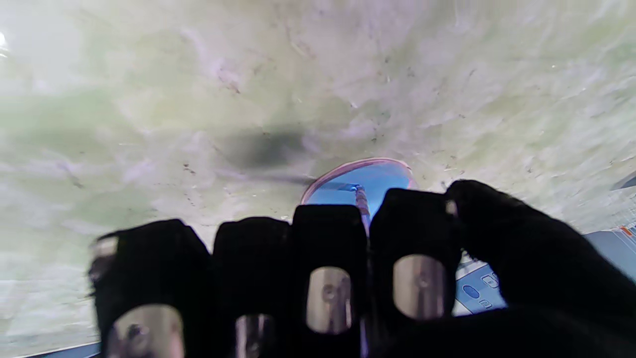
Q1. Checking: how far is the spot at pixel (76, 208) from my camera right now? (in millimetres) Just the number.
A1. 148

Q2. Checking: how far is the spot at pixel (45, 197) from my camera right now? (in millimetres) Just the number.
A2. 136

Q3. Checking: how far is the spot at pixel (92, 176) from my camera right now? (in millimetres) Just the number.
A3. 132

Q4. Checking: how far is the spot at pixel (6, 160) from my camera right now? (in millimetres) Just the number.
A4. 115

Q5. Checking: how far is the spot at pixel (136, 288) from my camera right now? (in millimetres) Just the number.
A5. 68

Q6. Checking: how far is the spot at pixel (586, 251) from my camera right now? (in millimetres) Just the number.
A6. 71

